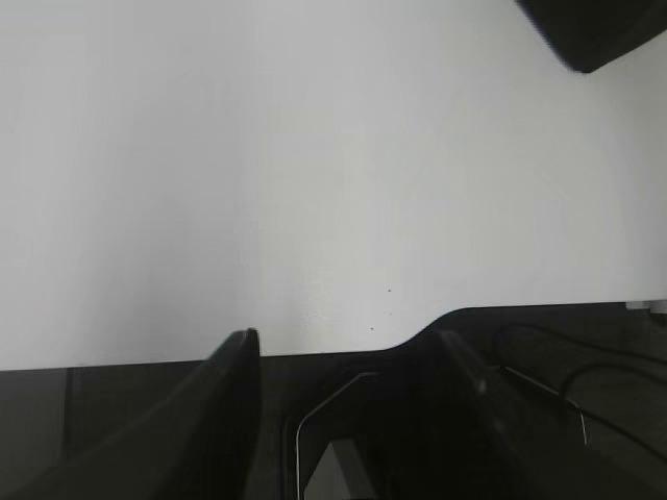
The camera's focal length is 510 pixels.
Query: What depth does the camera see the bag near (595,30) at? Roughly is fine.
Result: Looking through the camera, the bag near (595,30) is about 0.33 m away.
Query: Guess how far the point at (562,24) is from the lens. Roughly is fine.
Result: The point at (562,24) lies at roughly 0.35 m from the camera.
Query: What is the distance between the camera and the point at (595,135)? Roughly is fine.
Result: In camera coordinates, the point at (595,135) has a depth of 0.36 m.
